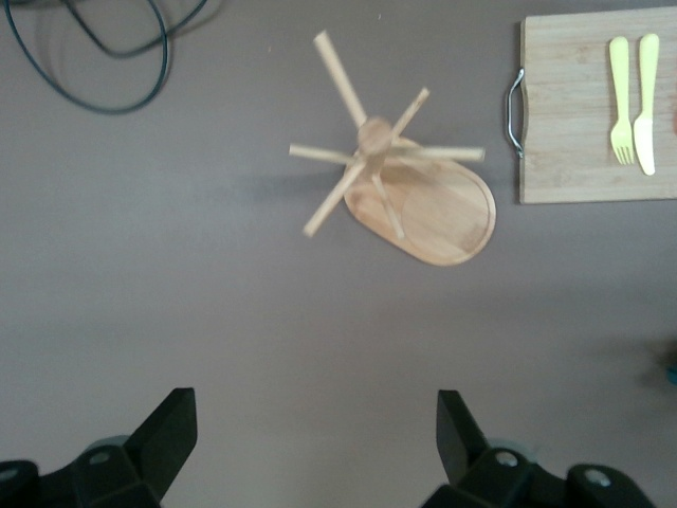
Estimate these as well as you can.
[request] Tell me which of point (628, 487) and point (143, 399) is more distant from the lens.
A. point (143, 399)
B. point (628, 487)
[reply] A
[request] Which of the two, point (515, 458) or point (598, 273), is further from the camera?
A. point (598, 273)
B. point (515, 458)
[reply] A
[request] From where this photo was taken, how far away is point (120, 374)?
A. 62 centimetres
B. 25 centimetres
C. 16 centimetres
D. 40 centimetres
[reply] A
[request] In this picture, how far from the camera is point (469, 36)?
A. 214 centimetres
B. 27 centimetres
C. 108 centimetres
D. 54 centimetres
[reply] D
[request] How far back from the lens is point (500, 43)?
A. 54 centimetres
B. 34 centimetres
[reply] A
